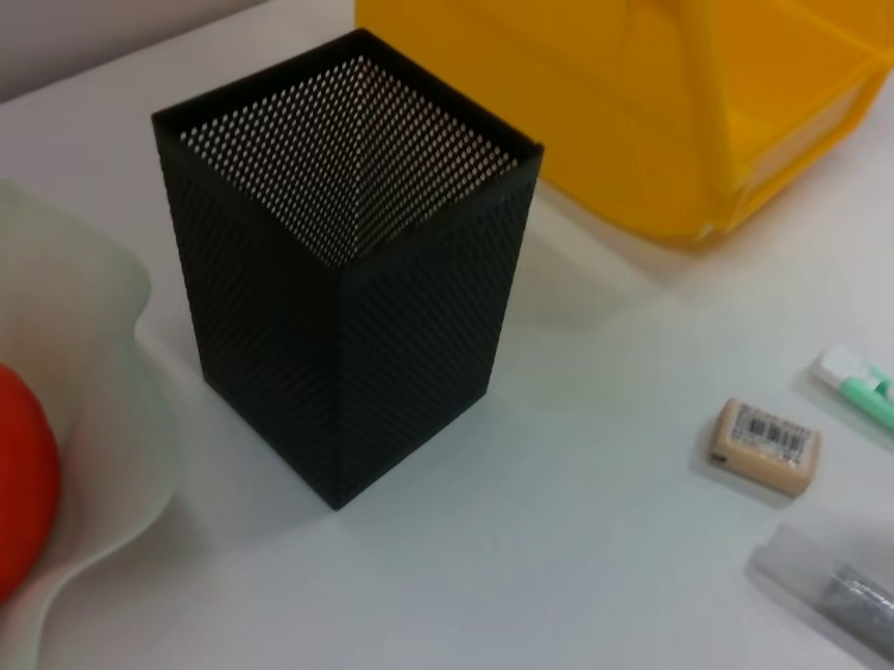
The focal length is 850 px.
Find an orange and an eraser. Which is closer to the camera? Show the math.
Orange: pixel (21, 475), depth ≈ 22.7 cm
Eraser: pixel (760, 444), depth ≈ 28.6 cm
Comparison: 22.7 < 28.6
Closer to the camera: orange
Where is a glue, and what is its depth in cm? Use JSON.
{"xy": [838, 592], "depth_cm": 26.3}
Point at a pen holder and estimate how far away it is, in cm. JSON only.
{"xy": [348, 306], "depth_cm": 19.6}
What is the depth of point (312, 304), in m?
0.201
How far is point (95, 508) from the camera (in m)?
0.236
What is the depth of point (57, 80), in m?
0.402
